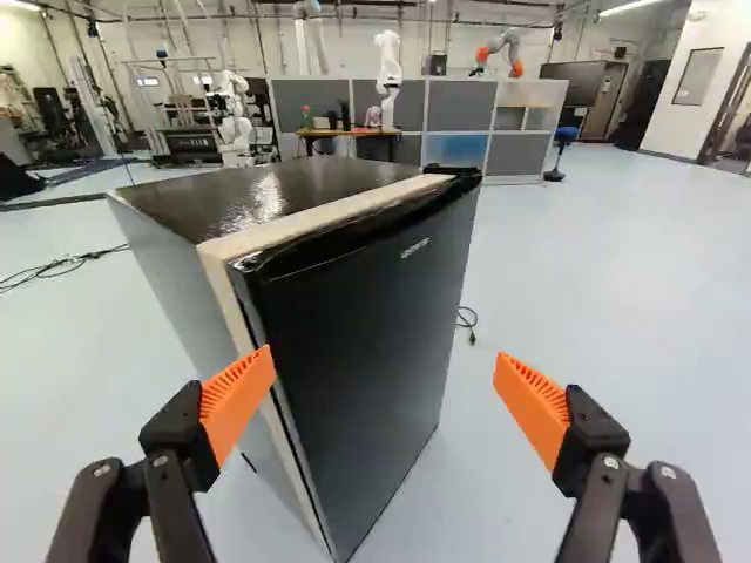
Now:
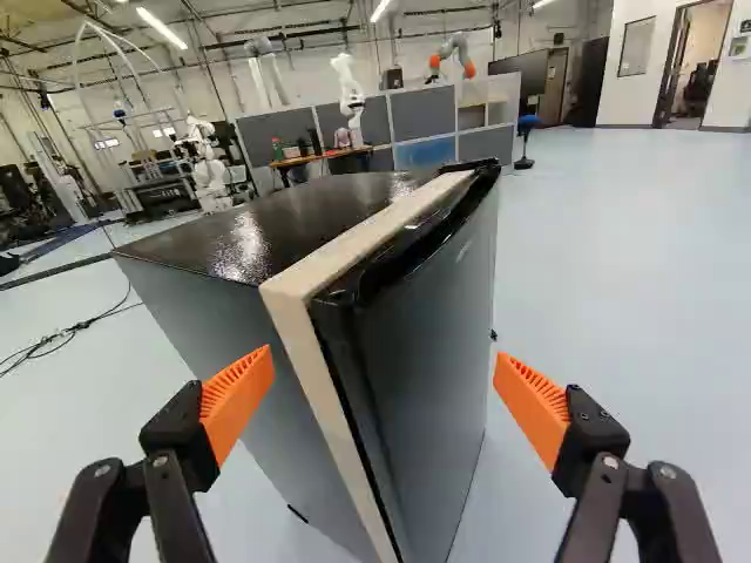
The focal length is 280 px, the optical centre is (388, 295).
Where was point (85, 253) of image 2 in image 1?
[106, 187]
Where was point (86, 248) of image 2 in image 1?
[109, 182]
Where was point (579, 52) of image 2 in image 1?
[638, 70]
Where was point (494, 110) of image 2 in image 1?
[534, 115]
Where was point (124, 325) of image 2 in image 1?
[129, 264]
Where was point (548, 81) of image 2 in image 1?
[600, 94]
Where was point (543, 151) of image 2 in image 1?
[578, 166]
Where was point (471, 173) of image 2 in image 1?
[451, 177]
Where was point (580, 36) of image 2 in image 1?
[642, 54]
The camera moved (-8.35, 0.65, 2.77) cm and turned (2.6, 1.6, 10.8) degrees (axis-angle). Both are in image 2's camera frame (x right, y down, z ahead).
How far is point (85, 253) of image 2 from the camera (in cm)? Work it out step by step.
Match in image 1: (106, 187)
Lens distortion: too large to triangulate
Estimated depth ≈ 381.6 cm
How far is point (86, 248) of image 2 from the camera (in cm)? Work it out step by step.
Match in image 1: (109, 182)
Lens distortion: too large to triangulate
Estimated depth ≈ 410.5 cm
